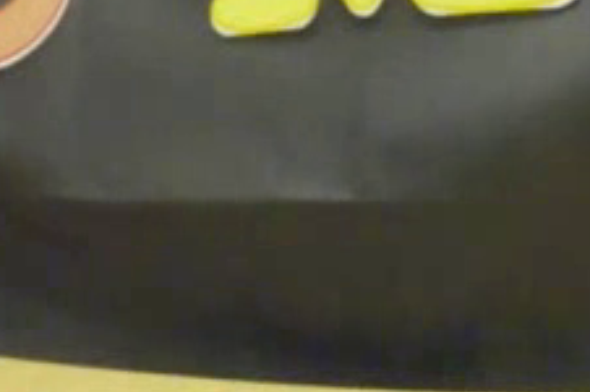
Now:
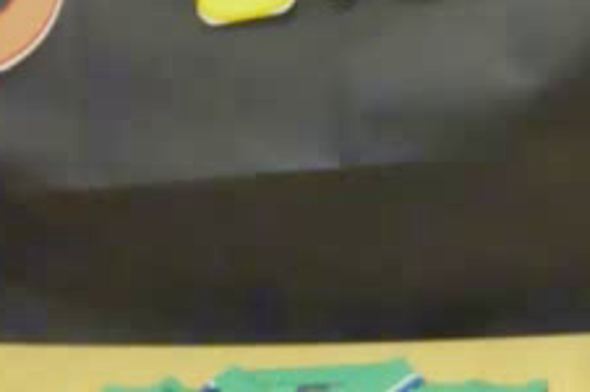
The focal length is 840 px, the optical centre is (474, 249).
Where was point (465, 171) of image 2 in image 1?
[480, 213]
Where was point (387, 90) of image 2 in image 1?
[406, 119]
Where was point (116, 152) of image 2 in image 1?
[112, 166]
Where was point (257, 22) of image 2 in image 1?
[272, 36]
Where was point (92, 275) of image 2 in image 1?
[81, 292]
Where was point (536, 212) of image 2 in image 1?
[552, 263]
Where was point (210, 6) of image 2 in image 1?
[224, 16]
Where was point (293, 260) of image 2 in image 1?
[290, 294]
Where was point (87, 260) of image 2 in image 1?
[76, 275]
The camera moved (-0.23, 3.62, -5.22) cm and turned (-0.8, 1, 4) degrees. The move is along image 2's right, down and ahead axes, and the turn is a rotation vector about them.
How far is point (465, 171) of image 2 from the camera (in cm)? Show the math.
Same point in image 1: (480, 213)
Lens distortion: too large to triangulate
Estimated depth ~ 74.9 cm
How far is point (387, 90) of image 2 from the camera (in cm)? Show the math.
Same point in image 1: (406, 119)
Lens distortion: too large to triangulate
Estimated depth ~ 74.6 cm
